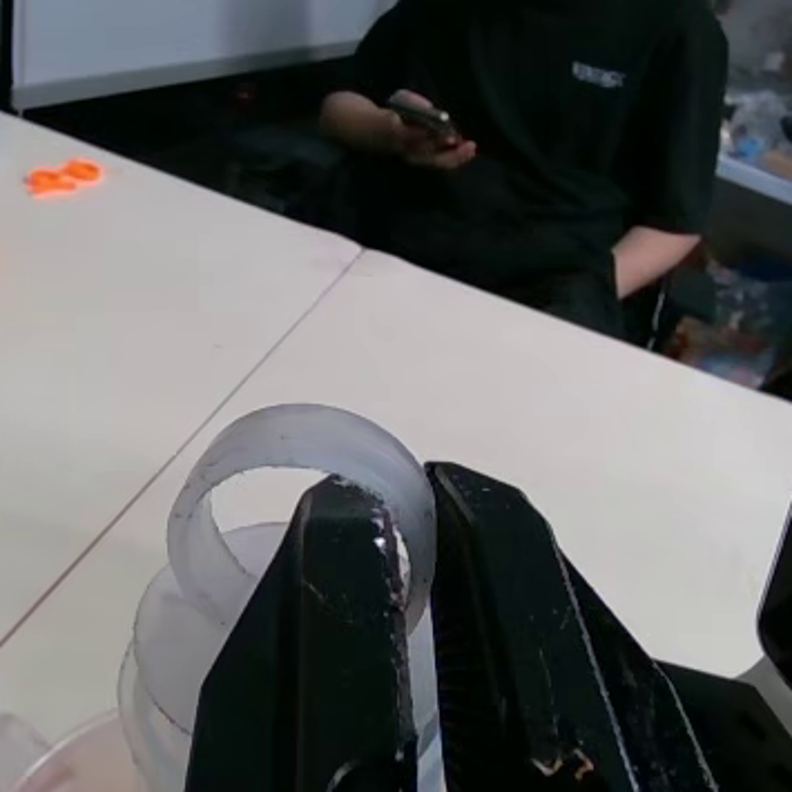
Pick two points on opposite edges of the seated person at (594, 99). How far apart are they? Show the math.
Real size ≈ 49.7 cm
Edges: (375, 20), (716, 144)
Size in pixels = √((716 - 375)² + (144 - 20)²) = 363 px
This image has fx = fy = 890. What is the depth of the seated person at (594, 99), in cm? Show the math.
Distance = focal length · real size / size in pixels = 890 · 49.7 / 363 = 121.9 cm
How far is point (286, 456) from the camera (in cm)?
9.4
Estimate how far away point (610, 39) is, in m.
1.085
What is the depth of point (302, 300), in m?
0.623
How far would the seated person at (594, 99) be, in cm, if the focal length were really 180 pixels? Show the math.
Distance = focal length · real size / size in pixels = 180 · 49.7 / 363 = 24.6 cm
